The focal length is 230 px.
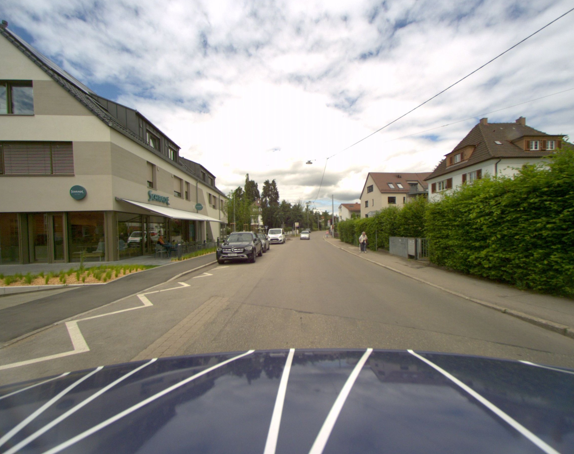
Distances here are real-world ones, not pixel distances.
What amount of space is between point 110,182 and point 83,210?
1.92 meters

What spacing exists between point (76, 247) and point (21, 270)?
20.2 ft

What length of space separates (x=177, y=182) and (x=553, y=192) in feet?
71.7

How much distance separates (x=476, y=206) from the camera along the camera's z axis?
22.8 ft

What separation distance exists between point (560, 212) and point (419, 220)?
23.8 feet

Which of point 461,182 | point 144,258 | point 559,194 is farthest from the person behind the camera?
point 461,182

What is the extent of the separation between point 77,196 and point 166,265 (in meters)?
5.55

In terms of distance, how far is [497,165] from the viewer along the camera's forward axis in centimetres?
2060

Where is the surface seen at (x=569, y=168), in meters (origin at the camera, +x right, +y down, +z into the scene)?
(6.05, -1.23, 4.79)

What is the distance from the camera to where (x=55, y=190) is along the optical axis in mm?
11799

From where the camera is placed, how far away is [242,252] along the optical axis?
36.3 feet

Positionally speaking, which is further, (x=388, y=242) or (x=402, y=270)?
(x=388, y=242)

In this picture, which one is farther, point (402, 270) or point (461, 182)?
point (461, 182)

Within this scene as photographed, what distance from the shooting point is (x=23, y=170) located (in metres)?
12.1

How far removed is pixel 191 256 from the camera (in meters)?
14.2

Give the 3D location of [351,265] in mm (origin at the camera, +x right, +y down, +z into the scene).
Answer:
(3386, 2012, 11815)

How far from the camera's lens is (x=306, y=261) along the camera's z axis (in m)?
12.8

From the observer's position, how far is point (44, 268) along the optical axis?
11.4 m

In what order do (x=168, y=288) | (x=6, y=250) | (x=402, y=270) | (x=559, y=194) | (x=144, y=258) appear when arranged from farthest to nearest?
(x=6, y=250), (x=144, y=258), (x=402, y=270), (x=168, y=288), (x=559, y=194)

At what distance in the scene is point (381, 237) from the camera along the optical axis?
15.6 m

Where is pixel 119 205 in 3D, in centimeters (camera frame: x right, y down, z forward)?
(-888, -113, 1245)

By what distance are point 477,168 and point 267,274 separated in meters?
24.8

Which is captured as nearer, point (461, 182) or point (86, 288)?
point (86, 288)
